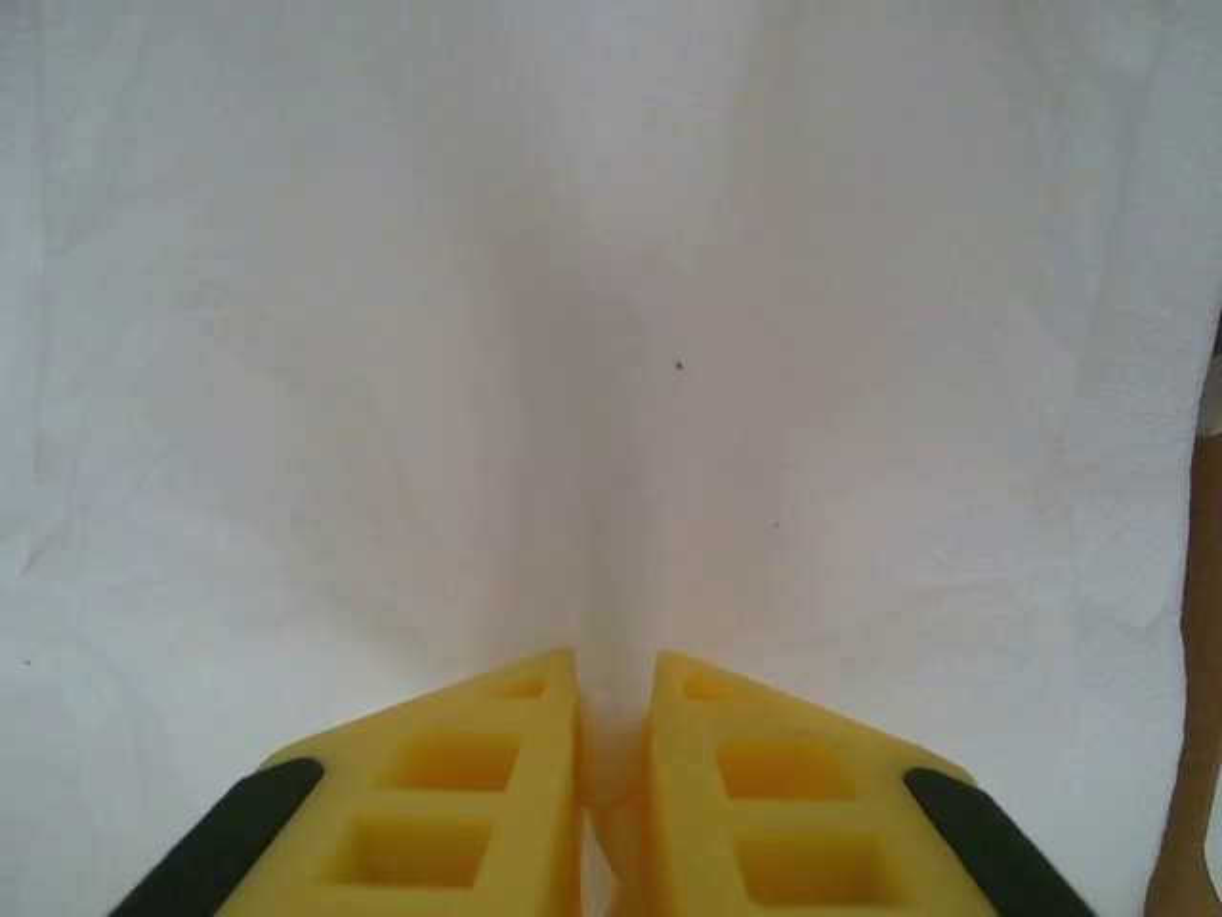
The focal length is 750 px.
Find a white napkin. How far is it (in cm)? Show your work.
Location: (760, 339)
Endpoints: (39, 457), (1186, 457)
Size in pixels = 1186 - 39 = 1147 px
Real size ≈ 17.3 cm
Distance from the camera = focal length × real size / size in pixels = 750 × 17.3 / 1147 = 11.3 cm
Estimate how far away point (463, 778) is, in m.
0.07
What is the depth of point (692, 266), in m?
0.11
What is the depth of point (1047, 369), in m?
0.11
